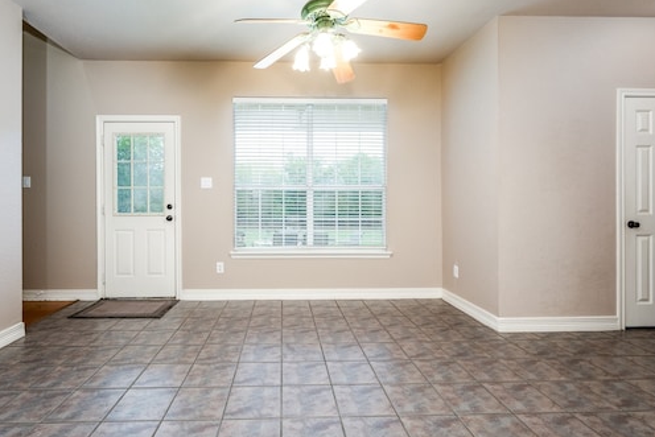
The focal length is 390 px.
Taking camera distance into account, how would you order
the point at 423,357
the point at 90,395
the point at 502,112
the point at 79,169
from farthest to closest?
the point at 79,169 → the point at 502,112 → the point at 423,357 → the point at 90,395

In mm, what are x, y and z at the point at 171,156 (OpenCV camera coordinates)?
(-1788, -710, 4227)

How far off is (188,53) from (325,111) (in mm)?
1628

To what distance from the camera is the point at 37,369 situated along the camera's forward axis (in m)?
2.46

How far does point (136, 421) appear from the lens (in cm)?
191

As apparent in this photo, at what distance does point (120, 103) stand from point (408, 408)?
4126 millimetres

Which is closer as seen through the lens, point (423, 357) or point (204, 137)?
point (423, 357)

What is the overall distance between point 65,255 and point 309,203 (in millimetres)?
2825

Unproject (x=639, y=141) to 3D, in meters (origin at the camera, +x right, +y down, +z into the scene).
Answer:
(2.67, -0.67, 3.54)

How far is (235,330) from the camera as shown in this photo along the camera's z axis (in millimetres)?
3326

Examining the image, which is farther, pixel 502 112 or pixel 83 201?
pixel 83 201

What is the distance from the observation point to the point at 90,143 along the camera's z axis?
13.5ft

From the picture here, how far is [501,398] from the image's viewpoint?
229 centimetres

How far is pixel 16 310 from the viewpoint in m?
2.95

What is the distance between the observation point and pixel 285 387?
2.33 m

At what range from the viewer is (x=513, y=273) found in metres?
3.48

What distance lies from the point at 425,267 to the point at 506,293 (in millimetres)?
1237

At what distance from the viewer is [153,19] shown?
3.14 m

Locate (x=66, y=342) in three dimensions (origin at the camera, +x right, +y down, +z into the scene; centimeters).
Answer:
(-208, 99, 294)

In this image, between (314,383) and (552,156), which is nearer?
(314,383)

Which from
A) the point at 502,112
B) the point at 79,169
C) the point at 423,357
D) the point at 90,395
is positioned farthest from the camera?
the point at 79,169

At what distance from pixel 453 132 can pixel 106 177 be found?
3.90 meters

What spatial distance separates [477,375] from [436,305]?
1.73 metres
